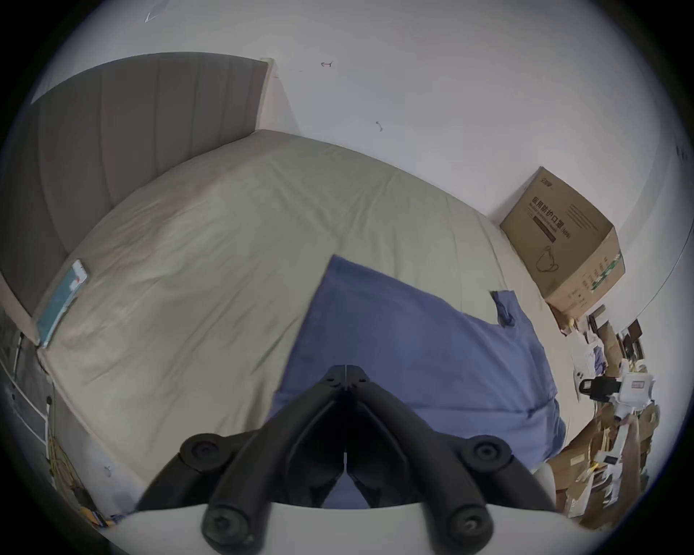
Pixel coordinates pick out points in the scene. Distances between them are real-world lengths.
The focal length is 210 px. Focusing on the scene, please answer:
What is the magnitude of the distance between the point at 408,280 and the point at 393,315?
95 mm

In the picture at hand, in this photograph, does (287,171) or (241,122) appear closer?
(287,171)

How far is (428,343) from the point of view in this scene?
11.65 inches

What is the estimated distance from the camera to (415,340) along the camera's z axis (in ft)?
0.954

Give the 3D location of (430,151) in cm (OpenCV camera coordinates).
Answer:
(40.9, -62.3, 83.9)

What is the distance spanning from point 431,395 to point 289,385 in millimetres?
188

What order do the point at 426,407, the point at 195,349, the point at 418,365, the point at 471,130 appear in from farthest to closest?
the point at 471,130
the point at 418,365
the point at 426,407
the point at 195,349

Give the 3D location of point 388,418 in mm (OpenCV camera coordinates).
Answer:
(15, 51, 63)

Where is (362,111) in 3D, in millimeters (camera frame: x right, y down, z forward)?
(71, -766, 749)

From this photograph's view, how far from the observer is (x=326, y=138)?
859mm

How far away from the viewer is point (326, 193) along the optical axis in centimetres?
49.3

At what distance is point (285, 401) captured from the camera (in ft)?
0.606

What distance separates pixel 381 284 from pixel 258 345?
21.4 cm

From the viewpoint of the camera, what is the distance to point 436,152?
837 millimetres

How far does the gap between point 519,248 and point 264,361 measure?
1.251 metres

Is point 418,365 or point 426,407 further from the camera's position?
point 418,365

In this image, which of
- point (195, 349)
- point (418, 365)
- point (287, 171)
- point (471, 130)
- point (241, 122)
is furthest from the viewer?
point (471, 130)

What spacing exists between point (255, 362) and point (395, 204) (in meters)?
0.551

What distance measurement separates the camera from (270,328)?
0.769ft

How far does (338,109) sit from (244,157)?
0.544 meters

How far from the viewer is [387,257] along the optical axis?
0.398 metres

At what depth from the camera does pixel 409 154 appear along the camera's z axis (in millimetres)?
869

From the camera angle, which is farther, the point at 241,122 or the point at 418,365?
the point at 241,122
